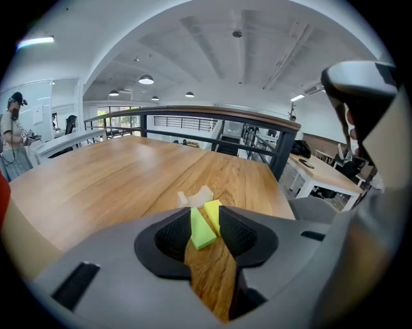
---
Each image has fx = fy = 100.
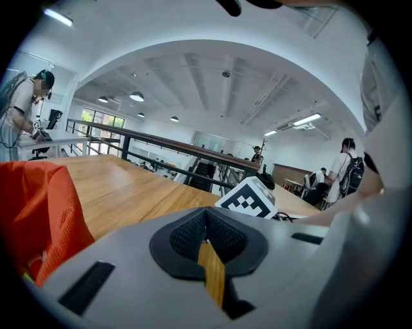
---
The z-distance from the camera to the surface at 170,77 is 3.1 meters.
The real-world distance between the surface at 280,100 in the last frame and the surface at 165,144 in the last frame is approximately 4.2 meters.
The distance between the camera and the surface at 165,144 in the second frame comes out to 0.8 meters.
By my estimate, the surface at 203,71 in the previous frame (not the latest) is 3.7 meters from the camera.
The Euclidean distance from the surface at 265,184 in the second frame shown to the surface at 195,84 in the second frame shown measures 4.2 meters.
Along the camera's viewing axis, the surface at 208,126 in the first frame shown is 5.9 meters out.
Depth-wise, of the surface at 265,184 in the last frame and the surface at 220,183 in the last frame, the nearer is the surface at 220,183 in the last frame.
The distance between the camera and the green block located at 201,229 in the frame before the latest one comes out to 0.1 meters.
